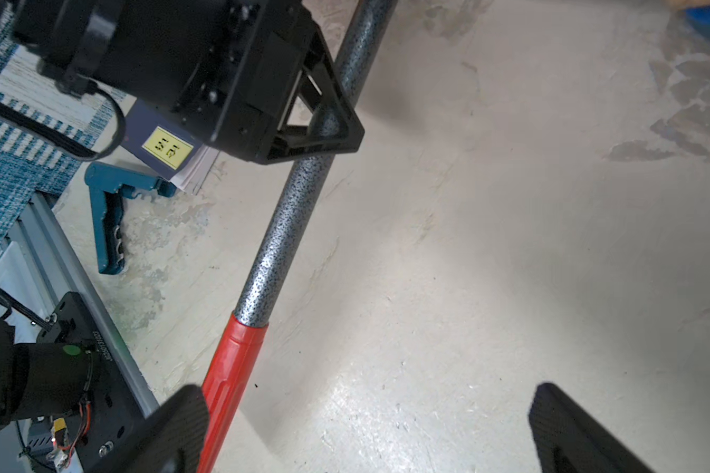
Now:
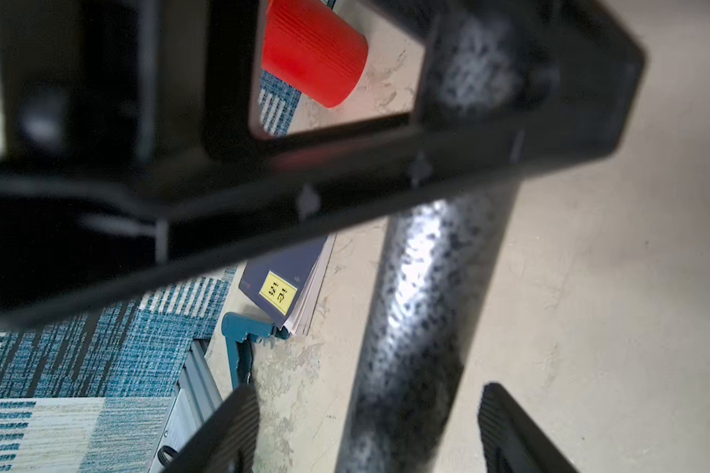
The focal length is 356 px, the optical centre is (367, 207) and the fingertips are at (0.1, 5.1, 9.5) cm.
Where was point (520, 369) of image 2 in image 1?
[400, 230]
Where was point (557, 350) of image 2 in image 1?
[431, 218]
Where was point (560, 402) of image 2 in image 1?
[424, 254]
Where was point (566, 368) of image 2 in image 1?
[435, 231]
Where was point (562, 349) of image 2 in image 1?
[435, 218]
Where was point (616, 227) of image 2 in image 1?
[498, 135]
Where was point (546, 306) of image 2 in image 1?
[430, 186]
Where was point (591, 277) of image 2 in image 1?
[470, 168]
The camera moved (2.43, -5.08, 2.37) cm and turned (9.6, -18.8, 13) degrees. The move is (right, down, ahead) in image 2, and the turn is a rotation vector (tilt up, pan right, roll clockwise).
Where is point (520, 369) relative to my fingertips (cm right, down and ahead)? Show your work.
Same point in image 1: (400, 230)
Lens distortion: small, but non-square pixels can throw off triangulation
Estimated depth ≈ 23.0 cm
Right of the camera ≈ 9.9 cm
Down from the camera ≈ 9.8 cm
Offset = (right, down, depth) - fingertips = (9.9, 9.8, 23.0) - (0.1, 5.1, 9.5) = (9.8, 4.7, 13.5) cm
Between the fingers? no
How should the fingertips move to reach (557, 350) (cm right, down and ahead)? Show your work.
Same point in image 1: (431, 218)
Lens distortion: small, but non-square pixels can throw off triangulation
Estimated depth ≈ 21.7 cm
Right of the camera ≈ 11.6 cm
Down from the camera ≈ 8.2 cm
Offset = (right, down, depth) - fingertips = (11.6, 8.2, 21.7) - (0.1, 5.1, 9.5) = (11.5, 3.1, 12.2) cm
Between the fingers? no
